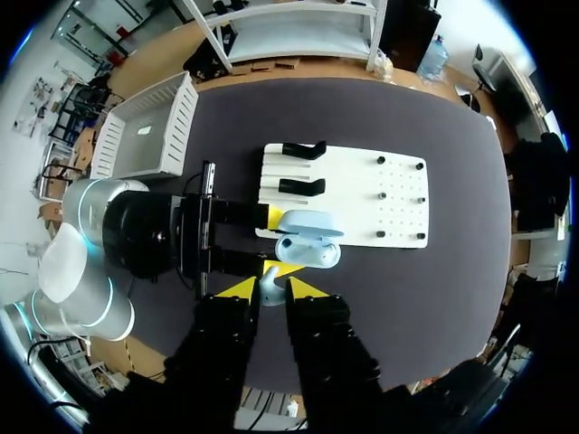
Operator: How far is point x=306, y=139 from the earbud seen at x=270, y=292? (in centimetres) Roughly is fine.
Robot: 28
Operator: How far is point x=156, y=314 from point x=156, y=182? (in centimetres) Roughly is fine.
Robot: 30
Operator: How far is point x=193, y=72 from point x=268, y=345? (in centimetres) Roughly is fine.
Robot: 182
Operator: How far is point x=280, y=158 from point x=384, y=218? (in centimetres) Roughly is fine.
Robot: 20
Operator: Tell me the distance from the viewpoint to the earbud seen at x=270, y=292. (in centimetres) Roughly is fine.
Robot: 10
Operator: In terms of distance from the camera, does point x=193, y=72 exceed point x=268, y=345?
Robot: yes
